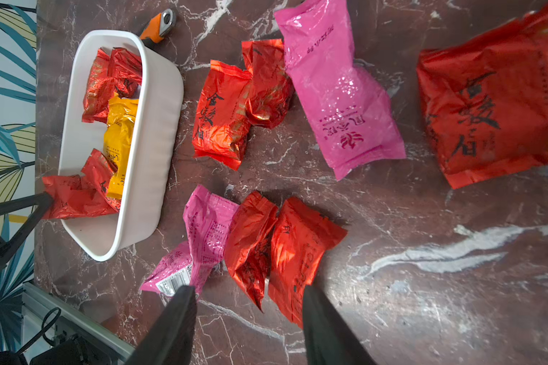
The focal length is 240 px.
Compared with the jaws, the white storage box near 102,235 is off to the left.
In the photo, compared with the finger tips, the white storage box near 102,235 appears higher.
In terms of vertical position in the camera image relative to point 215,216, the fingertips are further down.
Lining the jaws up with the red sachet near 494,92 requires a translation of 5.2 inches right and 2.3 inches up.
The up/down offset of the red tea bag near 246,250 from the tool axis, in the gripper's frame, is 2.4 inches down.
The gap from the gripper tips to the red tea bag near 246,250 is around 4.0 inches.
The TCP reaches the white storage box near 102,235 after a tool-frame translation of 7.7 inches left, 5.7 inches down and 7.3 inches forward.
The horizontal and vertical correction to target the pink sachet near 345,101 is 2.6 inches right and 1.9 inches up.
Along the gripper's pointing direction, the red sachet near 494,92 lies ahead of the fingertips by 2.8 inches.
